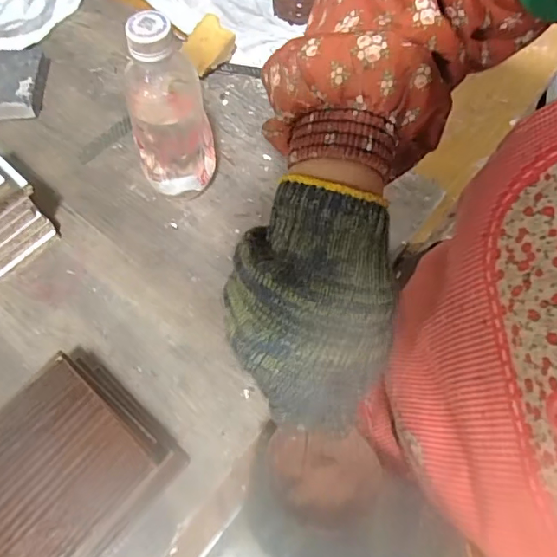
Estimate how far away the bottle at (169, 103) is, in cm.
39.8
